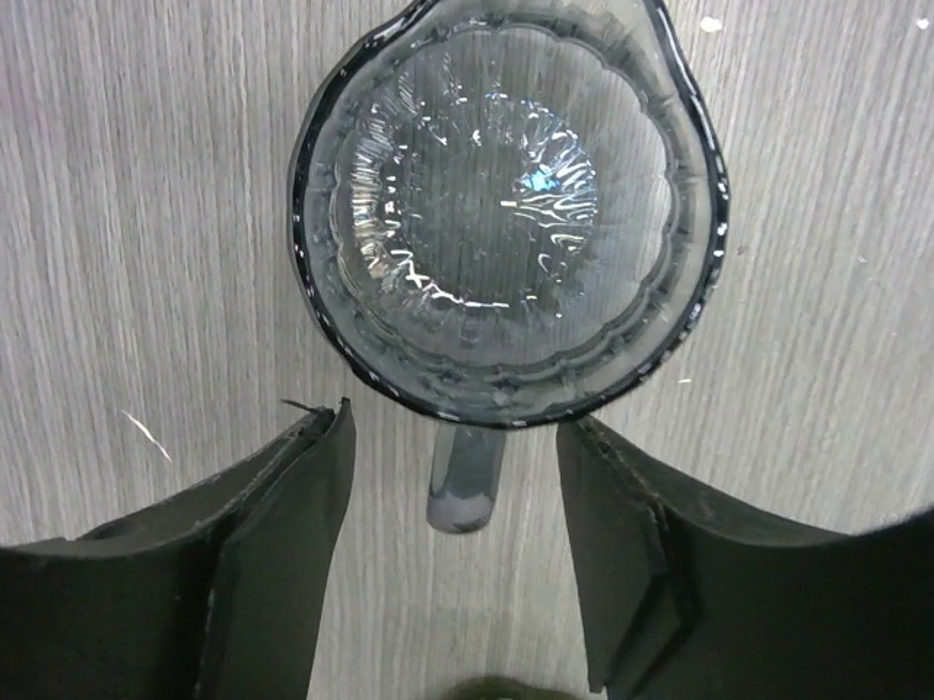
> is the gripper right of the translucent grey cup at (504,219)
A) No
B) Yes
A
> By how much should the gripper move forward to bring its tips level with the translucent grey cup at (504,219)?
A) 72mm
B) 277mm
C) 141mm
A
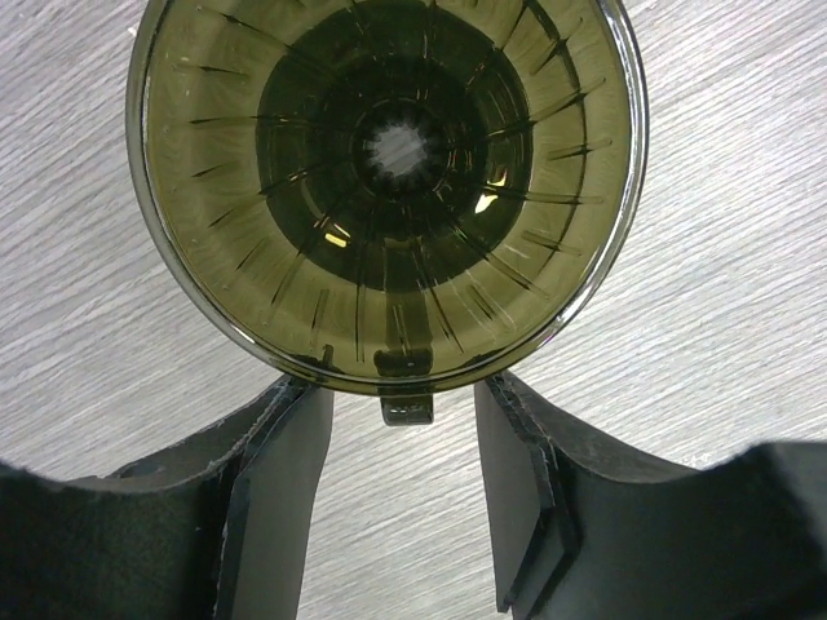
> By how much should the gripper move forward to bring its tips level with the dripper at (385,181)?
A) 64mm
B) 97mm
A
